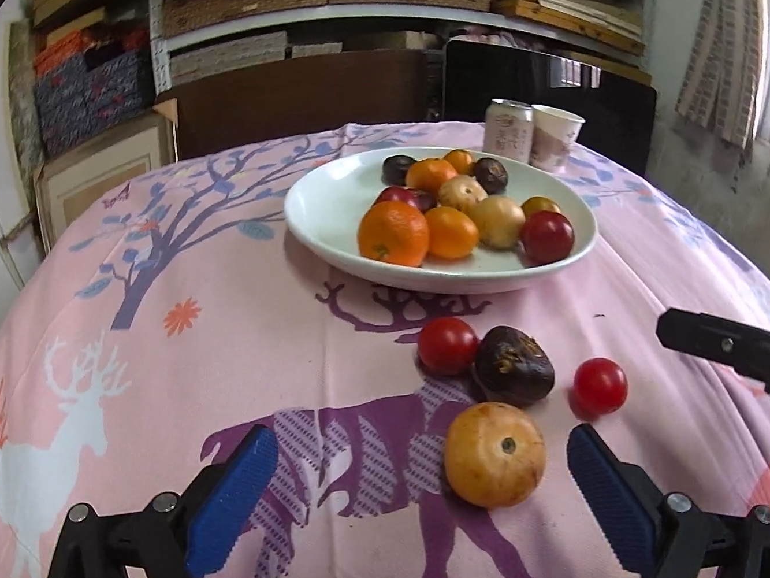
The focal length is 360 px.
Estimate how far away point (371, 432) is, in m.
0.161
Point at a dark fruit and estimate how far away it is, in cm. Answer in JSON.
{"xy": [489, 171], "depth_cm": 32.4}
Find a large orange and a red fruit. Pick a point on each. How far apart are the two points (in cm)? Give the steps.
Large orange: at (393, 234), depth ≈ 20.4 cm
Red fruit: at (447, 343), depth ≈ 17.2 cm
Offset across the image ≈ 6.9 cm
Depth offset = 20.4 - 17.2 = 3.2 cm
Distance = √(offset across the image² + depth offset²) = √(6.9² + 3.2²) = 7.6 cm
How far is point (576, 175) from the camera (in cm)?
42.7
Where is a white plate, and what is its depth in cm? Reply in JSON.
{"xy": [328, 203], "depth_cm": 29.8}
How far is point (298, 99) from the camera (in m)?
0.895
